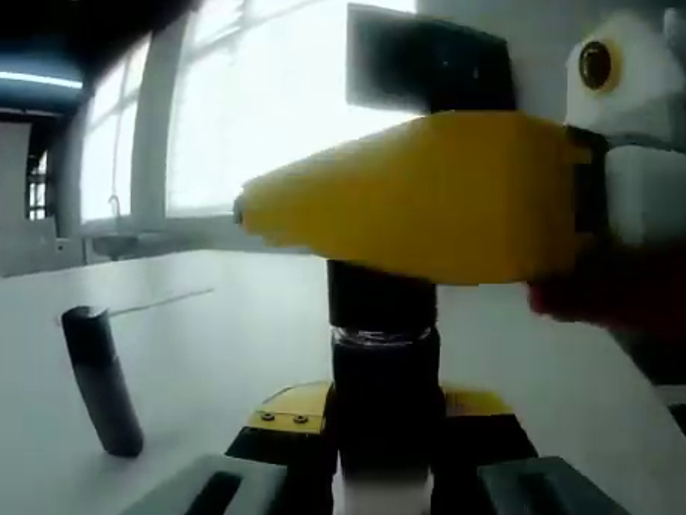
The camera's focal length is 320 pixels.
### From the camera's point of view, is the surface at (503, 44) or the surface at (275, 156) farther away?
the surface at (275, 156)

### Give the depth of the surface at (201, 215) relative to the camera.
1856mm

### Is the surface at (248, 296) out past 1000mm from the camera?
no

### Could you estimate how far the surface at (592, 362) is from the camera?
196mm

### Quick one: depth of the surface at (219, 313)?
408mm

### Tell me the distance from the camera to the surface at (324, 310).
422mm

### Report the point-to-point distance between the surface at (248, 296) and the surface at (503, 44).
1204mm

### Distance between the surface at (201, 215) and the surface at (275, 156) please
666mm

